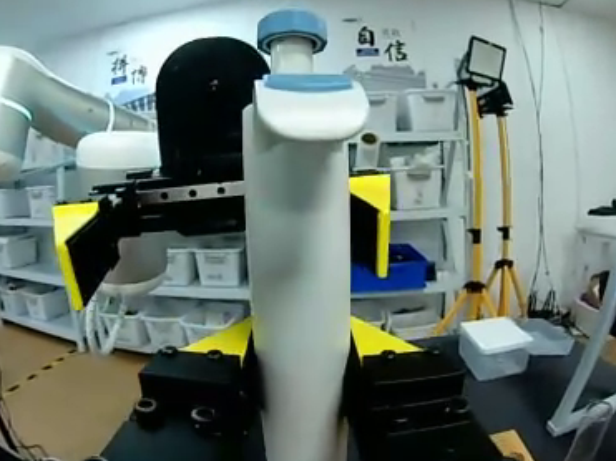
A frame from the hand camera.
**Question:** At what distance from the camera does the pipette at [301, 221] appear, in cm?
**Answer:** 6.8 centimeters

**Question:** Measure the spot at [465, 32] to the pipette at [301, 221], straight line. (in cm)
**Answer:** 280.4 centimeters

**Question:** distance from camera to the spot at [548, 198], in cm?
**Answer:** 221.4 centimeters

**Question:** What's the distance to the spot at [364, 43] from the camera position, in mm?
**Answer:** 2213 millimeters

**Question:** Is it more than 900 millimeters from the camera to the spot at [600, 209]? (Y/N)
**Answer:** Y

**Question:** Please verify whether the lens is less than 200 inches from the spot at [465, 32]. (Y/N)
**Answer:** Y

